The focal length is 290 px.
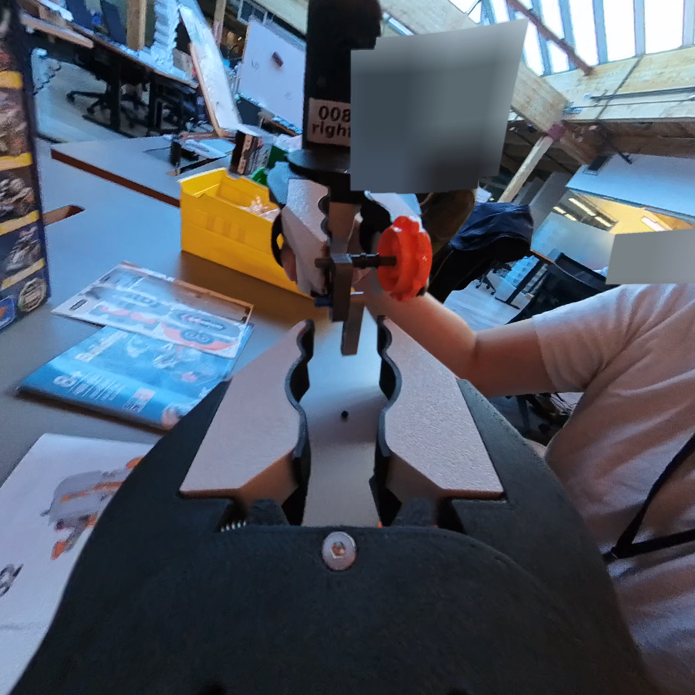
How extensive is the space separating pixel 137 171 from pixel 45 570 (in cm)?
79.3

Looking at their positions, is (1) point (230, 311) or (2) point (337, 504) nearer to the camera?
(2) point (337, 504)

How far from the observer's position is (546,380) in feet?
1.264

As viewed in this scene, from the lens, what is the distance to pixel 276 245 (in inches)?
8.02

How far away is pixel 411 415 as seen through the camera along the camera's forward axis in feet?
0.266

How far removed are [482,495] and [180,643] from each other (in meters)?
0.057

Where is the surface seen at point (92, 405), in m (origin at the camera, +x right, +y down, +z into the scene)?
(-0.192, 0.044, 0.220)

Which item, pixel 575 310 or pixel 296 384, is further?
pixel 575 310

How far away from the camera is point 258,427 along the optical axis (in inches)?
3.07

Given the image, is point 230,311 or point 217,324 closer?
point 217,324

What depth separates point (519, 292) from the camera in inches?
191.39

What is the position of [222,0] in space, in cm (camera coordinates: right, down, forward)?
(-210.2, -582.4, 490.0)

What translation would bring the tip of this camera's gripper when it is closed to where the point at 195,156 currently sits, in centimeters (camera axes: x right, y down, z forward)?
(-50.2, -61.6, 80.9)

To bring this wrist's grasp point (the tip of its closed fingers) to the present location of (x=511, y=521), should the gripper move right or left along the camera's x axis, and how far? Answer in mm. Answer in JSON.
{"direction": "right", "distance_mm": 33}

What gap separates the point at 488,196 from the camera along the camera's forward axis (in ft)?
11.229

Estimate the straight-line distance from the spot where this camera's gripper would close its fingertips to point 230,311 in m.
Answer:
0.287

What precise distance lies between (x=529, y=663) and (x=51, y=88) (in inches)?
227.79

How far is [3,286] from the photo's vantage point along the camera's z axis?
0.221m

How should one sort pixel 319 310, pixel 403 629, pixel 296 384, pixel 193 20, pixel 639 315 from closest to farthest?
1. pixel 403 629
2. pixel 296 384
3. pixel 639 315
4. pixel 319 310
5. pixel 193 20

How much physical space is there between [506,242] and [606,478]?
1005 millimetres

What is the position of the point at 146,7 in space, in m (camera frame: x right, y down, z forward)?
(-2.977, -5.034, 4.316)

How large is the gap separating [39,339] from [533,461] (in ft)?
1.169

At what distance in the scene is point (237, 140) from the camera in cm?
105.4

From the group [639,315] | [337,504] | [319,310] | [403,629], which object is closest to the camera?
[403,629]

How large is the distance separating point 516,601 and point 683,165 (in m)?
7.418

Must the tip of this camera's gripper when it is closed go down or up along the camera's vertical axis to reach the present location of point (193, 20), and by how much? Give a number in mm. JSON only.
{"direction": "up", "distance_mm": 1001}

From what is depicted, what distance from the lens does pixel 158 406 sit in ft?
0.792
